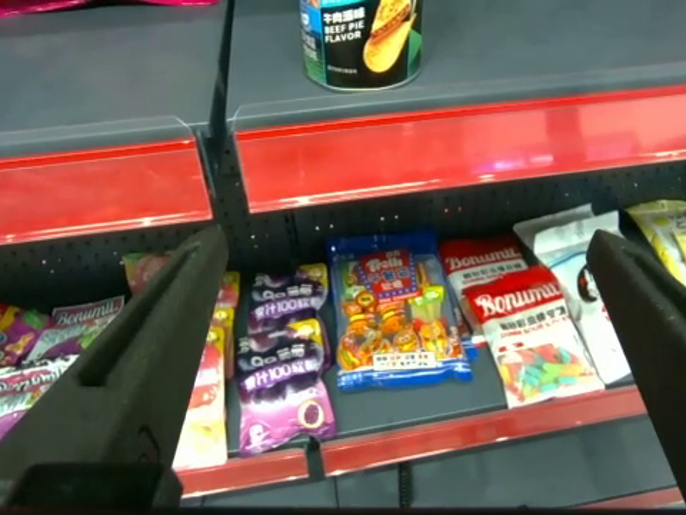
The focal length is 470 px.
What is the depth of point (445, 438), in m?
0.562
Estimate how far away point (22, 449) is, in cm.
6.9
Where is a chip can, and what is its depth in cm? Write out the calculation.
Position in the image: (362, 33)
Endpoints: (303, 45), (420, 45)
Apparent span = 420 - 303 = 117 px
Physical span ~ 6.0 cm
Distance from the camera = focal length * physical span / apparent span = 470 * 6.0 / 117 = 24.1 cm
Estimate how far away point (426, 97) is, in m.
0.231
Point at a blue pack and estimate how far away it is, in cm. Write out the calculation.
Position in the image: (399, 338)
Endpoints: (336, 315), (450, 306)
Apparent span = sqrt((450 - 336)**2 + (315 - 306)**2) = 114 px
Physical span ~ 15.1 cm
Distance from the camera = focal length * physical span / apparent span = 470 * 15.1 / 114 = 62.3 cm
